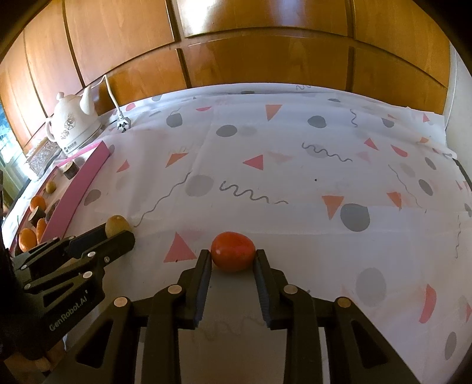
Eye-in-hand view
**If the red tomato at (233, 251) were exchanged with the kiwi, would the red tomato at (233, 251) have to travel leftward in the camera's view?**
Yes

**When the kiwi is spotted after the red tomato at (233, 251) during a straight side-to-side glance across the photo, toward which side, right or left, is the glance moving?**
Left

